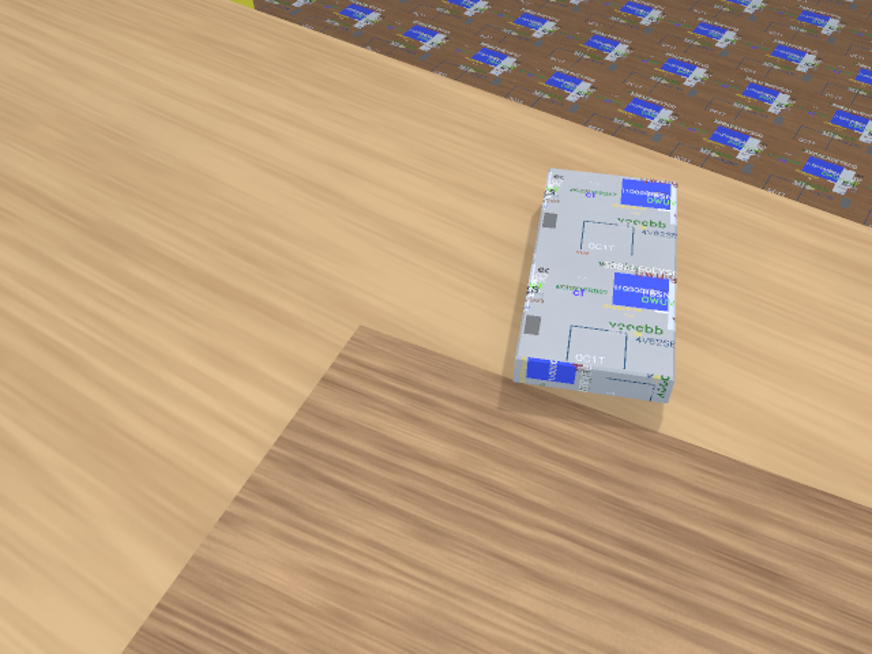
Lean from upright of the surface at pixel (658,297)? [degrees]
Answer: About 90°.
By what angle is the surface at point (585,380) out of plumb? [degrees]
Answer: About 0°.
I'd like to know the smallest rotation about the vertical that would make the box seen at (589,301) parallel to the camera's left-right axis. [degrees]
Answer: About 79°.
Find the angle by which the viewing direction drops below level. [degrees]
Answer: About 49°.
